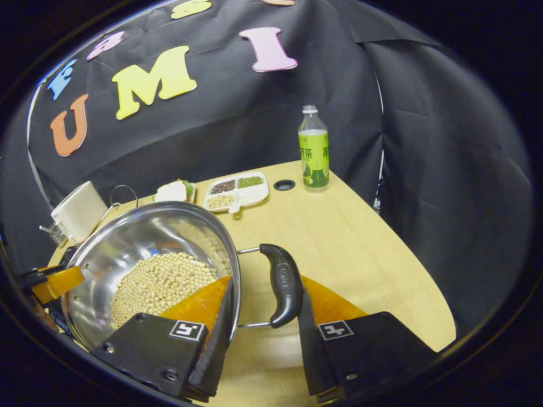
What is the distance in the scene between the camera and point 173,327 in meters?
0.056

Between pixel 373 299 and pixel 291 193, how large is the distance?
0.291 metres

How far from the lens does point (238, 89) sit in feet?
1.644

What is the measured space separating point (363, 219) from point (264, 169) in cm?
34.2

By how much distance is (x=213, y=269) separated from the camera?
19.7 cm

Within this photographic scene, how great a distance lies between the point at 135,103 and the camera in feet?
1.429

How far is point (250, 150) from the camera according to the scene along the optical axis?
63.3 centimetres

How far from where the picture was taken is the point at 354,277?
0.202 meters

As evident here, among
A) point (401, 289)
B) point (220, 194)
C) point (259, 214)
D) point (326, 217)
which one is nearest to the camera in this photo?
point (401, 289)

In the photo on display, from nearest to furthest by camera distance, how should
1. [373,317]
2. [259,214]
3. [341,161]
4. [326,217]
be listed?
[373,317] → [326,217] → [259,214] → [341,161]

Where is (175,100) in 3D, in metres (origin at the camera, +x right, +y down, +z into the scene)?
(-0.336, -0.423, 0.482)

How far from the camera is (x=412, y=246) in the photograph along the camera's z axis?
57.3 centimetres

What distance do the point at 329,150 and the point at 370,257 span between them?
21.44 inches

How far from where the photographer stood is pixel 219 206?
1.243 ft

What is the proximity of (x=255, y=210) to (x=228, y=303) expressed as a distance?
0.917 feet

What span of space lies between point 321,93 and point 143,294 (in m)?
0.786

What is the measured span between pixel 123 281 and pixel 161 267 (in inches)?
3.18

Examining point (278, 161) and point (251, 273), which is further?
point (278, 161)

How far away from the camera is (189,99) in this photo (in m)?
0.492

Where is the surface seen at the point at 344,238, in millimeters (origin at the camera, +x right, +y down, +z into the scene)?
(115, 61, 264)

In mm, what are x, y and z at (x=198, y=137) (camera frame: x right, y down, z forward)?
(-257, -272, 570)

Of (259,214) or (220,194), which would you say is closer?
(259,214)

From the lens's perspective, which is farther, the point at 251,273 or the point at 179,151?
the point at 179,151
